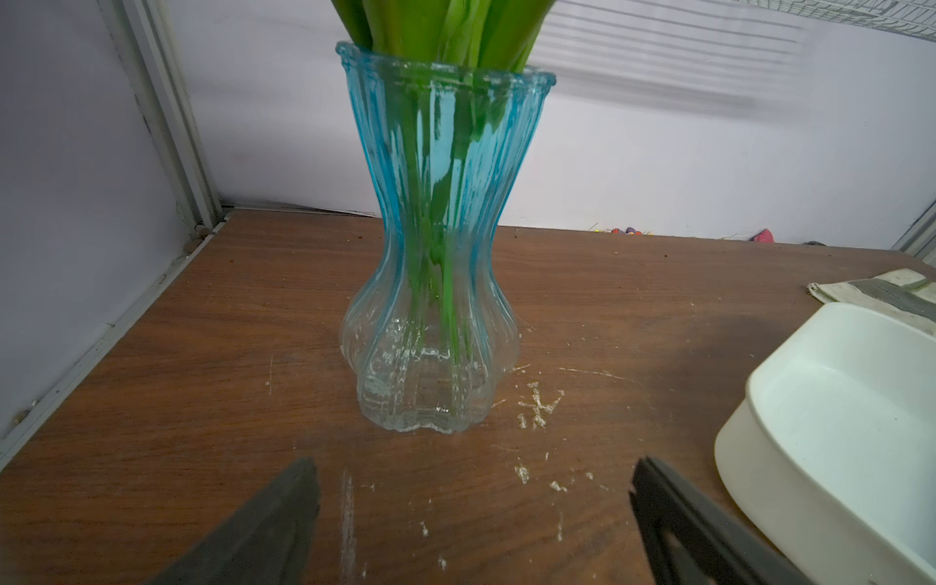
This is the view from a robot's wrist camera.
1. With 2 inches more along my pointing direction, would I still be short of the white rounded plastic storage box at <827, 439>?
Yes
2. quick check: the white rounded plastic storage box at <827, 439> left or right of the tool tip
Right, as far as I can tell.
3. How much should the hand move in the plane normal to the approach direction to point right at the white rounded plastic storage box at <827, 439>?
The gripper should go 10.8 inches to the right and 4.9 inches down.
